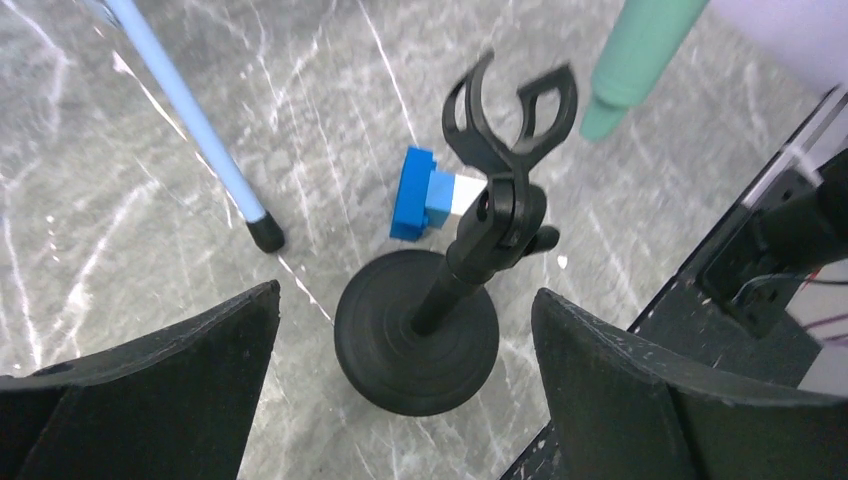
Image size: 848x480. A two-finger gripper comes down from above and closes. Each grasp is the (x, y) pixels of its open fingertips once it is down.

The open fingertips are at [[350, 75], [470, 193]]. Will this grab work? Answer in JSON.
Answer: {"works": false, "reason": "finger_hits_object"}

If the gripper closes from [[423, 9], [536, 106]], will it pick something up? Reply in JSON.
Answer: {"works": false, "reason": "finger_hits_object"}

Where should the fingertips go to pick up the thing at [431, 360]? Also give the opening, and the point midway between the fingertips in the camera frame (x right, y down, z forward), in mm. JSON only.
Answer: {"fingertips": [[397, 127], [588, 242]], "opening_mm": 89, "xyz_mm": [28, -23, 172]}

